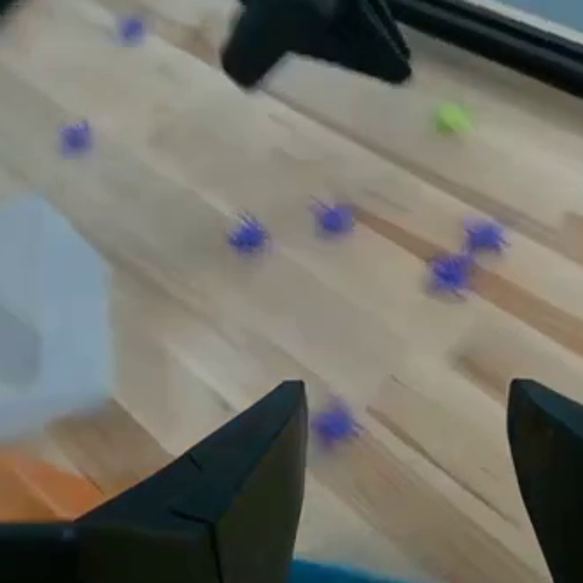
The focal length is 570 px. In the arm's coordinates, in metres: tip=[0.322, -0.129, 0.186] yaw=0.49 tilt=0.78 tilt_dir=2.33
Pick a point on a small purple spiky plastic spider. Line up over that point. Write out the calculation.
Small purple spiky plastic spider: pixel (335, 422)
Spot straight below the gripper: (484, 484)
Offset right in the image ≈ -0.077 m
Offset up in the image ≈ 0.033 m
Image right, in the arm's axes = (cos(yaw), sin(yaw)) = (cos(0.49), sin(0.49)) = (0.882, 0.471)
Image up, in the arm's axes = (-sin(yaw), cos(yaw)) = (-0.471, 0.882)
Move = offset right × image right + offset up × image up = -0.077 × (0.882, 0.471) + 0.033 × (-0.471, 0.882) = (-0.083, -0.007) m
Goal = tip + move = (0.322, -0.129) + (-0.083, -0.007) = (0.239, -0.136) m
Length of the move = √((-0.083)² + (-0.007)²) = 0.083 m
Already lined up (within 0.02 m)? 0.083 ≥ 0.02, so no
